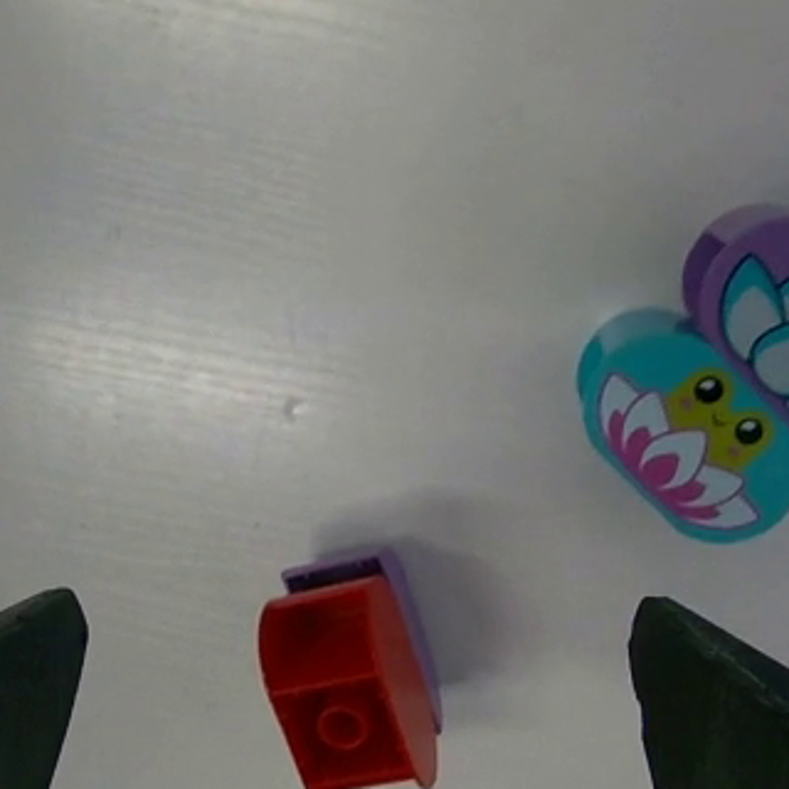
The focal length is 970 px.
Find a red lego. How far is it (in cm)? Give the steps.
Location: (348, 684)
Edges: (327, 586), (371, 786)
Size in the image = √((371 − 327)² + (786 − 586)²) = 205 px
Real size ≈ 5.5 cm
Distance from the camera = focal length × real size / size in the image = 970 × 5.5 / 205 = 26.0 cm
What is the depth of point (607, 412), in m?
0.244
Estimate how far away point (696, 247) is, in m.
0.253
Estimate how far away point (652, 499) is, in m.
0.251
